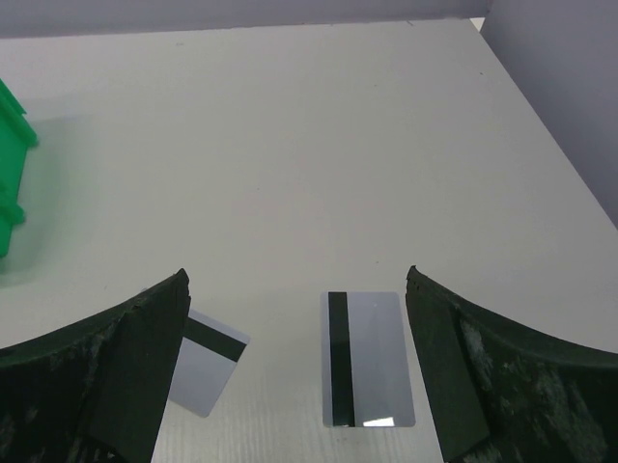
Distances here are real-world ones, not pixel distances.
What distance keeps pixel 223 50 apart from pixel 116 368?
0.424 metres

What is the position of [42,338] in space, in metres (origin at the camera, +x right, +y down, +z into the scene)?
(-0.064, 0.025, 0.089)

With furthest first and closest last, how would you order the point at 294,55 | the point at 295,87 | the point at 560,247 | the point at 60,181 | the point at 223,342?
the point at 294,55, the point at 295,87, the point at 60,181, the point at 560,247, the point at 223,342

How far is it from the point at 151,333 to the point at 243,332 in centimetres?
13.7

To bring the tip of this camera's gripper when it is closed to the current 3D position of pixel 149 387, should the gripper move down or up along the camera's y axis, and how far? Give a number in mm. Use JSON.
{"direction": "down", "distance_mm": 26}

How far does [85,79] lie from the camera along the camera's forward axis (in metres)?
0.399

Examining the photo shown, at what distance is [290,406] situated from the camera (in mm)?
221

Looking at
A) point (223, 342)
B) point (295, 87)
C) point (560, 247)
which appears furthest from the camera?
point (295, 87)

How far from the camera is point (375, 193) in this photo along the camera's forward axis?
317 mm

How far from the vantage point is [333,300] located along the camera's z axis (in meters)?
0.261

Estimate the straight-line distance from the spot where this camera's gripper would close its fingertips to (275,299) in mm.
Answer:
116

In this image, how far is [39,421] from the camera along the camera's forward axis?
68 millimetres

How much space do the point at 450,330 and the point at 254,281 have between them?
18.3 cm

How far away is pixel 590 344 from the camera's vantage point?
246mm

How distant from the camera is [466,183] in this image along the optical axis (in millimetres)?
326

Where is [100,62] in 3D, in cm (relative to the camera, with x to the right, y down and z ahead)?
(-23.5, -19.1, 41.8)

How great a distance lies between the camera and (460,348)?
9.6 cm

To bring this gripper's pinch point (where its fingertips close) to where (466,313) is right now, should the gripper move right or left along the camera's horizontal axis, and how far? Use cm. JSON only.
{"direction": "right", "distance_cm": 4.7}

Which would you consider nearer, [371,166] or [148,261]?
[148,261]

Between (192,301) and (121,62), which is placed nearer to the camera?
(192,301)

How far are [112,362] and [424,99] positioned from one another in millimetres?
383

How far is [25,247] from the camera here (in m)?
0.279

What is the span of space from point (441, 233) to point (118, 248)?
0.246m

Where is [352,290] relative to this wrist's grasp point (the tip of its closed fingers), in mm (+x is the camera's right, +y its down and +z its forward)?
(35, 20, 116)

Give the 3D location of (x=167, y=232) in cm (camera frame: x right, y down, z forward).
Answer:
(-11.0, 0.0, 28.9)

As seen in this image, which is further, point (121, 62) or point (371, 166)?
point (121, 62)

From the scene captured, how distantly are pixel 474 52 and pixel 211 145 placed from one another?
1.086ft
